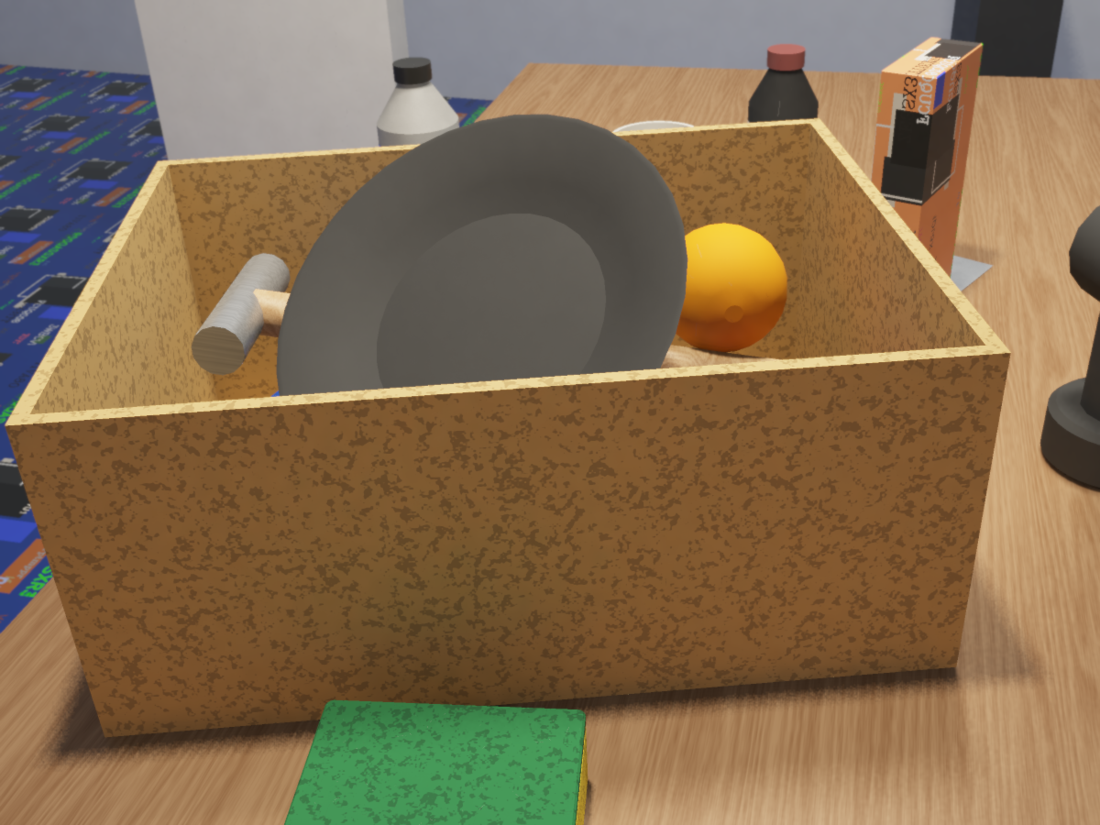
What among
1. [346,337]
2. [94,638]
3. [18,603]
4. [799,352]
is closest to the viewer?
[94,638]

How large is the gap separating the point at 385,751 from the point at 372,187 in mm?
312

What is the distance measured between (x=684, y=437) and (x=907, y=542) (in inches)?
4.66

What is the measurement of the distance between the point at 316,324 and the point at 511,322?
0.361 ft

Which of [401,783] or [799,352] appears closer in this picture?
[401,783]

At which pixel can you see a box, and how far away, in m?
[927, 139], 0.798 m

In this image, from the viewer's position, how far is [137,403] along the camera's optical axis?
2.081 ft

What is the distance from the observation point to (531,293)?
2.054 ft

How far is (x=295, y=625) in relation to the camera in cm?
54.4

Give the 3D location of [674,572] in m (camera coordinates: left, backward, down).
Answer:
(-0.055, -0.544, 0.070)

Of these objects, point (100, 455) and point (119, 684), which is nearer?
point (100, 455)

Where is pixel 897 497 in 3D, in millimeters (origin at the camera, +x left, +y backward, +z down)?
(-150, -531, 36)

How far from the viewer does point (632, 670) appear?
1.879 ft

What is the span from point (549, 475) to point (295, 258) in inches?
12.78

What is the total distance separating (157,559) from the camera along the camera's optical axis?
52.1cm

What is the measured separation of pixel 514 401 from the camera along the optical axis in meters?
0.493

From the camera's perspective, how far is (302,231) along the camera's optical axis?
760 mm

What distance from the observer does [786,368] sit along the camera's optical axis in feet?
1.624
